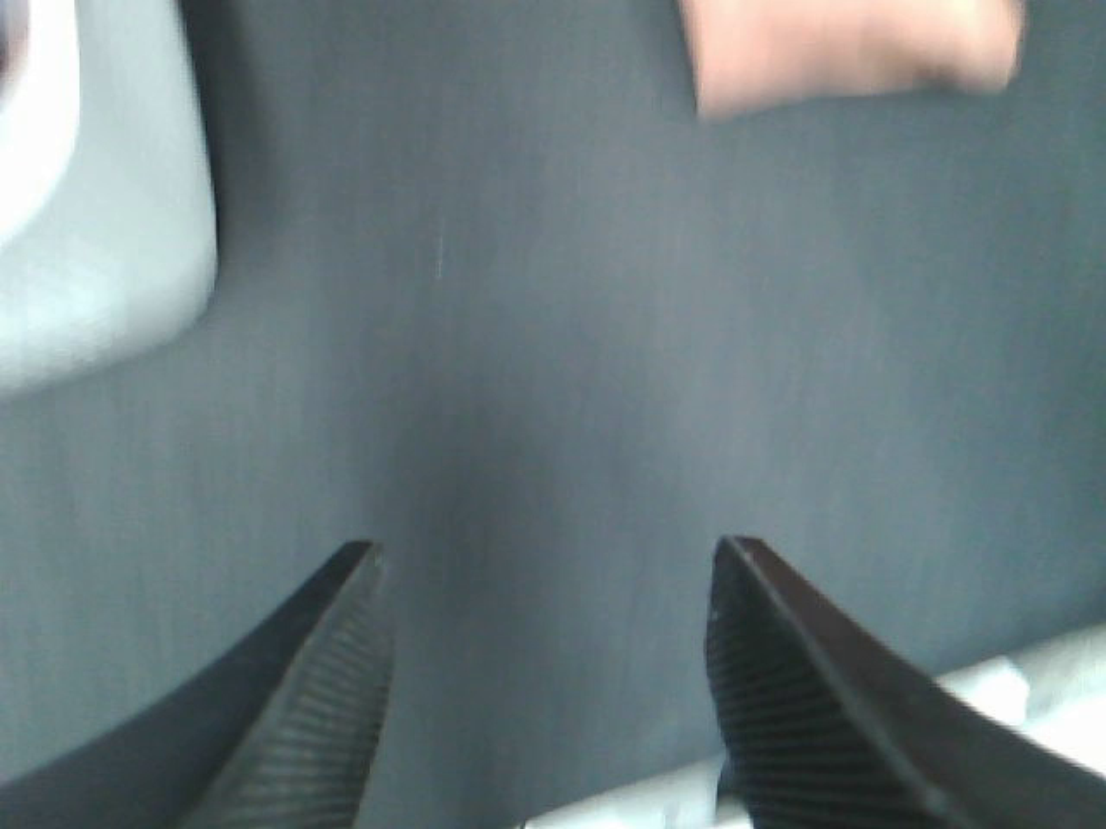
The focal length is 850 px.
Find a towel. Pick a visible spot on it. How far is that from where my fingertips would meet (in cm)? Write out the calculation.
Where the fingertips would meet: pixel (549, 600), depth ≈ 12.1 cm
Towel: pixel (852, 49), depth ≈ 45.5 cm
Forward = object depth - fingertip depth = 45.5 - 12.1 = 33.4 cm
Right of the fingertips ≈ 16.0 cm
Down from the fingertips ≈ -20.5 cm
Distance = √(forward² + right² + down²) = √(33.4² + 16.0² + (-20.5)²) = 42.3 cm
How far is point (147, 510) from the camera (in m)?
0.380
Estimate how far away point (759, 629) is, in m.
0.098
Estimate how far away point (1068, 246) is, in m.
0.453
